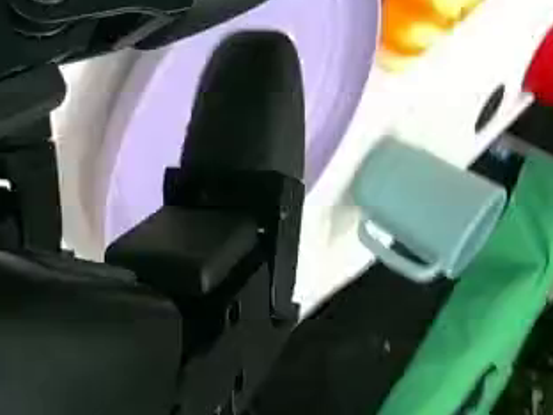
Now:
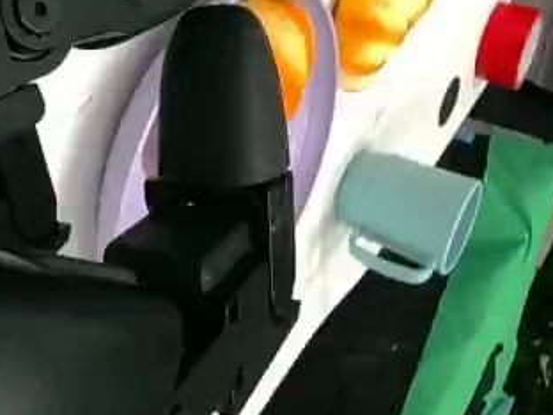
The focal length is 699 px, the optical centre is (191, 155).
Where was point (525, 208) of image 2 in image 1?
[547, 233]
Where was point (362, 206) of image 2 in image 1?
[379, 194]
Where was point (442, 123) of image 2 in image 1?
[478, 129]
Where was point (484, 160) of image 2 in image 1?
[515, 179]
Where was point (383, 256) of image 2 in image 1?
[392, 248]
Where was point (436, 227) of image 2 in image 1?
[450, 227]
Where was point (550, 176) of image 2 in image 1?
out of view
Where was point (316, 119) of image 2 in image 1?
[345, 96]
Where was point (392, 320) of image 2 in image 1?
[388, 319]
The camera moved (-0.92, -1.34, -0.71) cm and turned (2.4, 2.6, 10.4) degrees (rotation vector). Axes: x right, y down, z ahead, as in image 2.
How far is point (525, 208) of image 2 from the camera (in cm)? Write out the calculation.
Same point in image 1: (547, 233)
Lens distortion: small
Corrected for the turn = (547, 233) rotated by (-2.4, -2.6, -10.4) degrees = (520, 199)
Shift in y = 199 − 208 = -9 px, too small to triangulate
Estimated depth ≈ 111.9 cm
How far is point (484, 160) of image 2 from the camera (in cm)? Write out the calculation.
Same point in image 1: (515, 179)
Lens distortion: small
Corrected for the turn = (515, 179) rotated by (-2.4, -2.6, -10.4) degrees = (479, 152)
Shift in y = 152 − 160 = -8 px, too small to triangulate
Estimated depth ≈ 119.0 cm
